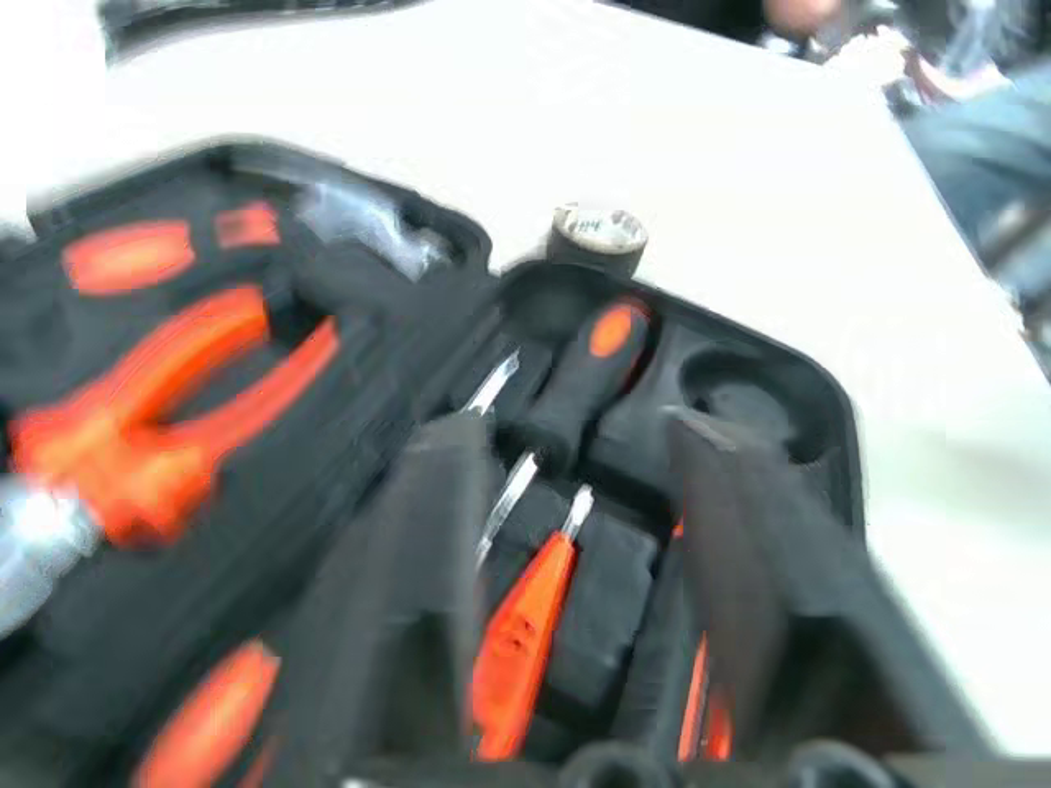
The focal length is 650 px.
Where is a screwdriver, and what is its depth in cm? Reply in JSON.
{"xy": [519, 632], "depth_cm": 14.1}
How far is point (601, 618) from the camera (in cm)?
15.0
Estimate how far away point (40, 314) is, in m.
0.162
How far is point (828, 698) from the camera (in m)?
0.062
